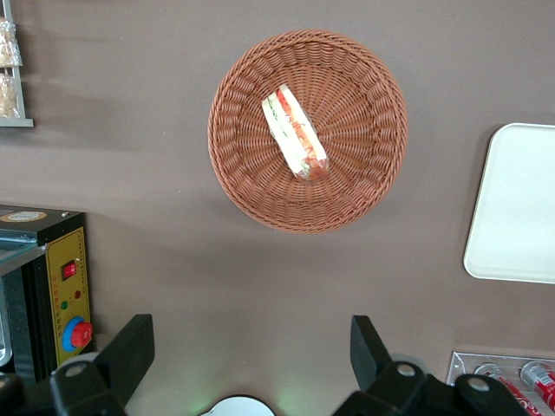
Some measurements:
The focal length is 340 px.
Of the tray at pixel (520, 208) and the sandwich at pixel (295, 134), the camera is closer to the sandwich.
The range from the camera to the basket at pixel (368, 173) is 53.3 centimetres.
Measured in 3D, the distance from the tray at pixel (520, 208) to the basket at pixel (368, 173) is 27.0 centimetres.
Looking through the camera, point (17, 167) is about 57.7 centimetres away.
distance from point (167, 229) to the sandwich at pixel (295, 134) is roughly 29.8 centimetres
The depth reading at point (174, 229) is 59.5 centimetres.
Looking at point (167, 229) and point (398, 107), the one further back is point (167, 229).
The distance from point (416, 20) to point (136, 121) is 46.3 centimetres.
